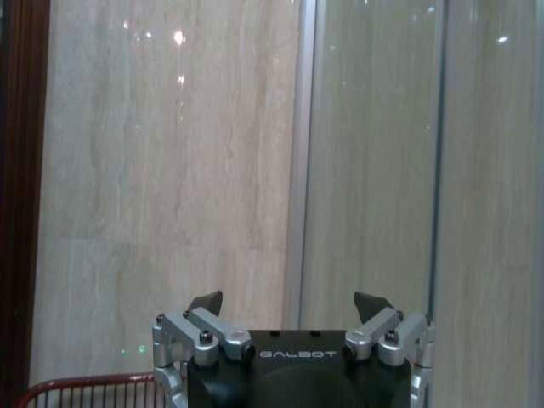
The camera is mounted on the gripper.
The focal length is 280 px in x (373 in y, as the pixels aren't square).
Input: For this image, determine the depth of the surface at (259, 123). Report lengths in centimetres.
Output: 62.5cm
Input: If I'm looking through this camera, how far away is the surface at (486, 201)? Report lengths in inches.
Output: 9.9in
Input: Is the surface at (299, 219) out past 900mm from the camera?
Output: Nope
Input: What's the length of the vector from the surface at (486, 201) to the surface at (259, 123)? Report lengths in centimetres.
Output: 46.2cm
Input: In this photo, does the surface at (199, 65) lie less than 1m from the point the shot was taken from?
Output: Yep
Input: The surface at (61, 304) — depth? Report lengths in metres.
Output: 0.524m
